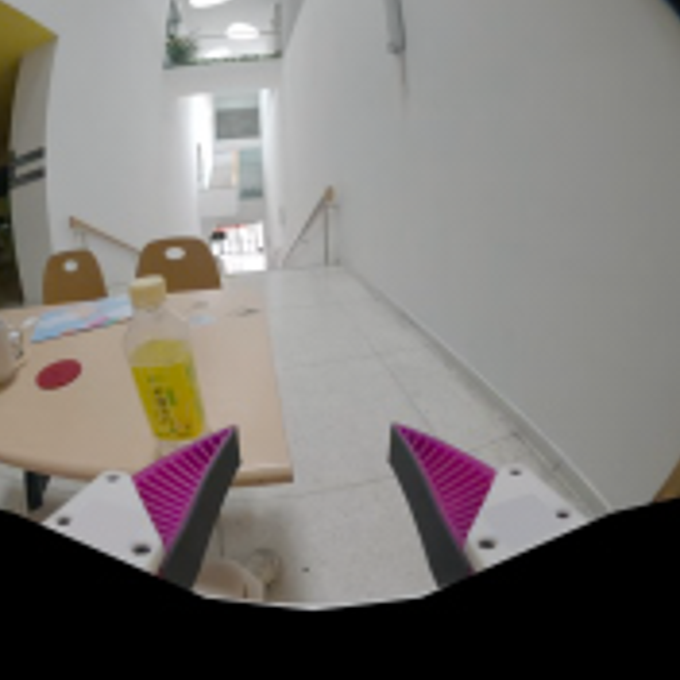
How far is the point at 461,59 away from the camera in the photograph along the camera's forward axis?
117.3cm

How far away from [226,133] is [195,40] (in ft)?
8.311

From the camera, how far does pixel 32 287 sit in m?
2.781

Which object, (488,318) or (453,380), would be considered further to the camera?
(453,380)

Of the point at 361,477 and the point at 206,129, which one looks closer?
the point at 361,477

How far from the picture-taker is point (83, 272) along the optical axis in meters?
1.126

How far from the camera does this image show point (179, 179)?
5.903m

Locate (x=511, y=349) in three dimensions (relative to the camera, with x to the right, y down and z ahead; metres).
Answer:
(0.793, 0.062, 1.416)

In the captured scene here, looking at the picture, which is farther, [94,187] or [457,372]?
[94,187]

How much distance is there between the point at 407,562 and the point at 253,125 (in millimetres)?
7722

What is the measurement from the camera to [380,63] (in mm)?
1934

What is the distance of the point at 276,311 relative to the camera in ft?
9.437

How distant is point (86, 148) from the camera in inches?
114.24

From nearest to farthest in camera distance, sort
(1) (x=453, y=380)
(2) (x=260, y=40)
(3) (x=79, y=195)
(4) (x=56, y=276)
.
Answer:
(4) (x=56, y=276) < (1) (x=453, y=380) < (3) (x=79, y=195) < (2) (x=260, y=40)

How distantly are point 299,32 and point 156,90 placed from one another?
310.0 centimetres

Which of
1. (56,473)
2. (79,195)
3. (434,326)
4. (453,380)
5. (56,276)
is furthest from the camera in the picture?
(79,195)

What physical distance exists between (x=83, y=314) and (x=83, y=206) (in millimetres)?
4035

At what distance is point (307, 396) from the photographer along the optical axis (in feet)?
5.690

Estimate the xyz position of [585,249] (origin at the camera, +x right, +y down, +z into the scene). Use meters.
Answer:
(0.873, -0.284, 0.917)

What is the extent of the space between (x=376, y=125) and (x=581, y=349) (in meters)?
2.228

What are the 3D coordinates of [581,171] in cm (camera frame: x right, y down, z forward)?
(86.1, -54.2, 82.6)

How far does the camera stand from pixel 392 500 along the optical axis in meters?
1.118

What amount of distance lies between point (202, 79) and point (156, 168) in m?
2.187
